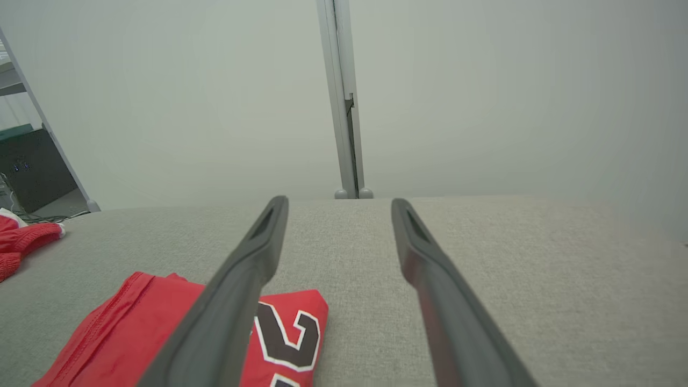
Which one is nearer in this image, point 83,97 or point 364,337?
point 364,337

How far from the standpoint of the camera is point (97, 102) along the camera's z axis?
0.760 metres

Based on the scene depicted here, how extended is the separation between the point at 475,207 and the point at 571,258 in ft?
0.434

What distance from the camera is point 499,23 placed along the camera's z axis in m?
0.509

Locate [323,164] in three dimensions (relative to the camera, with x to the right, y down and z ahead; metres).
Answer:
(-0.050, -0.071, 0.721)

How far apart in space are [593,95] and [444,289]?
72.3cm

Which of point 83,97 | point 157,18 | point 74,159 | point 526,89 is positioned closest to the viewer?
point 526,89

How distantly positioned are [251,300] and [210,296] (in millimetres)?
11

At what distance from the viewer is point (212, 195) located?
33.25 inches

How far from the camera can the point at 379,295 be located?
246mm

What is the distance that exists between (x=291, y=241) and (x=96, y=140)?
91.0 cm

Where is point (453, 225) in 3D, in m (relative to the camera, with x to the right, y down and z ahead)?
(0.144, 0.045, 0.337)

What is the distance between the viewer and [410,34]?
0.546 meters

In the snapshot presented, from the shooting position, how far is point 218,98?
2.253ft

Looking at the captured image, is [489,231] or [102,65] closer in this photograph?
[489,231]

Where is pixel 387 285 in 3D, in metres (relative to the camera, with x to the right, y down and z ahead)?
(0.044, 0.093, 0.256)

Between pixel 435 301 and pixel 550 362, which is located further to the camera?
pixel 550 362

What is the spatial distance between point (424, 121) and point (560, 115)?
292 millimetres

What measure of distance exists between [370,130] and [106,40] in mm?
737

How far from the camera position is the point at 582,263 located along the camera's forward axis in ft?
0.839

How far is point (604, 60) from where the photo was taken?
0.500 meters

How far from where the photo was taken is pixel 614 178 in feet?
1.950

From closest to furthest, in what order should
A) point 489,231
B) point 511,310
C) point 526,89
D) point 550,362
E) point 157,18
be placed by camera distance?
1. point 550,362
2. point 511,310
3. point 489,231
4. point 526,89
5. point 157,18
